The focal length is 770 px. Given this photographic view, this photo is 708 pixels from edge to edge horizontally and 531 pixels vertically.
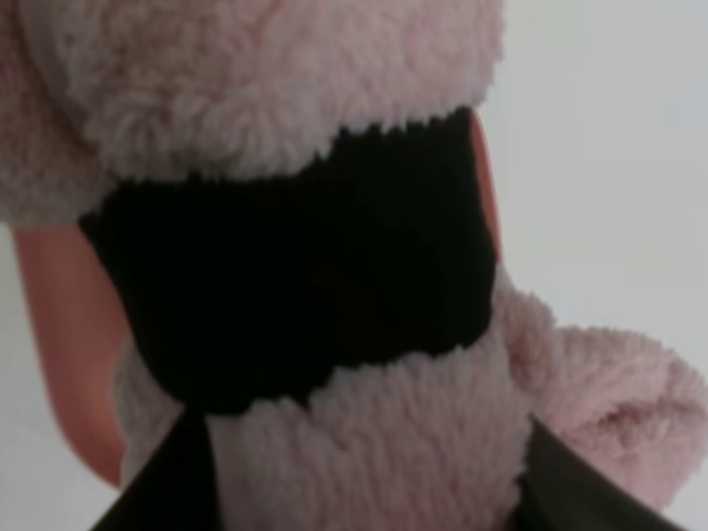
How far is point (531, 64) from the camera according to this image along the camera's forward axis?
249mm

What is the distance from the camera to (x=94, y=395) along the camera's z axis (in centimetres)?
21.2

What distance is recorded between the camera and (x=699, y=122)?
0.868 ft

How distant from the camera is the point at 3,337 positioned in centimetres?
21.6

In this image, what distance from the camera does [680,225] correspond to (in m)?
0.265

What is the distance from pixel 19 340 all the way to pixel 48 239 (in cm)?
3.1

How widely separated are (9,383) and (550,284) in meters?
0.168

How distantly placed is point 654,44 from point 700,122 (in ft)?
0.101

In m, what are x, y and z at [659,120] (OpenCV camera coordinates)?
(0.101, -0.048, 0.261)

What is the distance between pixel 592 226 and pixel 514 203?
0.028m

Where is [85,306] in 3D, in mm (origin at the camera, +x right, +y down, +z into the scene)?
(-74, 11, 214)

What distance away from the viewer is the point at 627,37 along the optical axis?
257 millimetres

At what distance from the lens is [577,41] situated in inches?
9.95

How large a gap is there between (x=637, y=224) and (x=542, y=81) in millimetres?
57

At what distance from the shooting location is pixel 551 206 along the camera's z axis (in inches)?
10.01

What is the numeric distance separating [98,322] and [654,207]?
0.181 m

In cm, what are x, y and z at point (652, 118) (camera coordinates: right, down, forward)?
(9.8, -4.8, 26.1)

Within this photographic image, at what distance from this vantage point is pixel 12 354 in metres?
0.217
